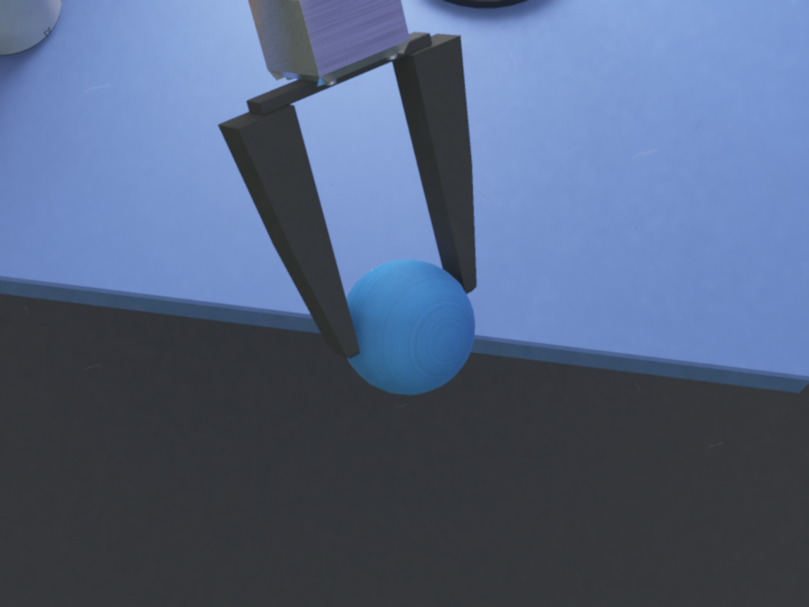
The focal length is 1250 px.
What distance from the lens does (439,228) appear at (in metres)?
0.618

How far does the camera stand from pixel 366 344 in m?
0.591

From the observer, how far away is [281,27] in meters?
0.538

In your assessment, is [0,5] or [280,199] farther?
[0,5]

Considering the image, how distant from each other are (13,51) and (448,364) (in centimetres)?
40.9

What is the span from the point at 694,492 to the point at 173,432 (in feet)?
1.943

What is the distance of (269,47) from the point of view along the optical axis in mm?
554

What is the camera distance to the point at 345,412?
1.435 metres

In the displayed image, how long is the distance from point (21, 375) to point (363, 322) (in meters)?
0.955

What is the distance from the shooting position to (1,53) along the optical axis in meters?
0.824

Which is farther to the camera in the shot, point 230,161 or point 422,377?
point 230,161

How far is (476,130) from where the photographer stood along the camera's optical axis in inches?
32.18

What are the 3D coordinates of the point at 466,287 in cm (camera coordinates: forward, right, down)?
(62.4, 3.1, -0.8)

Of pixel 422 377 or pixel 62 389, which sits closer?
pixel 422 377

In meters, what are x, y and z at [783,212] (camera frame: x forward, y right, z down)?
(0.801, 0.242, -0.058)

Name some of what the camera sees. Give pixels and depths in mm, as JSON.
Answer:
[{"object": "ball", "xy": [410, 326], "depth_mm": 584}]

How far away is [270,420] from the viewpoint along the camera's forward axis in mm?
1431

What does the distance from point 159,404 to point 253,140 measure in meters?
0.946
